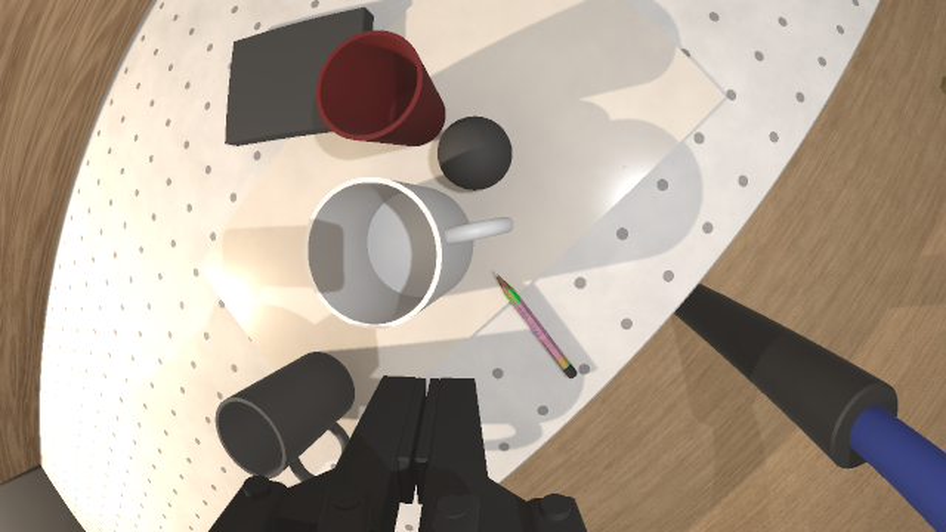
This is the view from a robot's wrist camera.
Report the distance the pencil lies ahead of the fingertips along the gripper's heading. A rough figure will do.
8 inches
How far should the end effector advance along its axis to be level with the ball? A rough figure will do.
7 inches
From the jaws, how far left or right is the box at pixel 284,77? A rough figure will do.
Left 6 inches
Relative to the gripper, where exactly is the mug at pixel 290,411: left/right, above/below, ahead/behind? A rough figure will do.
Left 5 inches; down 4 inches; forward 6 inches
Distance and direction, both horizontal and vertical, from the gripper's aim to the ball? A rough figure will do.
Right 1 inch; up 3 inches
To point directly at the box, which way does the arm need to shift in the wrist camera view, upward or downward?
Up
Identify whether the pencil is left or right of the gripper in the image.
Right
Give the distance from the end effector fingertips to the cup at pixel 379,92. A rough figure will do.
10 inches
